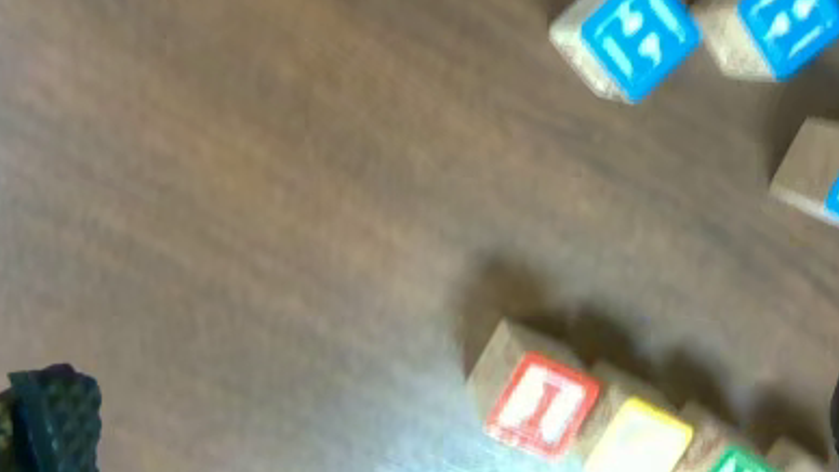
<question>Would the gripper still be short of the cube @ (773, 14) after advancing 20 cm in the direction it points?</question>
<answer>no</answer>
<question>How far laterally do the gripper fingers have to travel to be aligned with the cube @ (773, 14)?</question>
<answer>10.5 cm right</answer>
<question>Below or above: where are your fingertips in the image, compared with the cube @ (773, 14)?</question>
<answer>below</answer>
